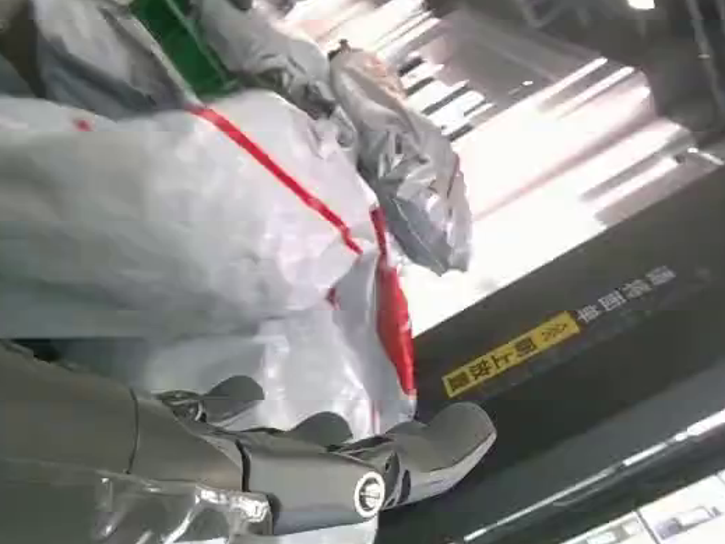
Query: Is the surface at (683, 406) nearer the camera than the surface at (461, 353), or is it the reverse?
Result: The surface at (683, 406)
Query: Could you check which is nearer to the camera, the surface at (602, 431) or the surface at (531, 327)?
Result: The surface at (602, 431)
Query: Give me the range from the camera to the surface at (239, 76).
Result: Approximately 19.5 in
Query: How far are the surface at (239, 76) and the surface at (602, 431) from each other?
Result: Approximately 14.9 in
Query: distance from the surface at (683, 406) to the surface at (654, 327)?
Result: Approximately 1.9 in
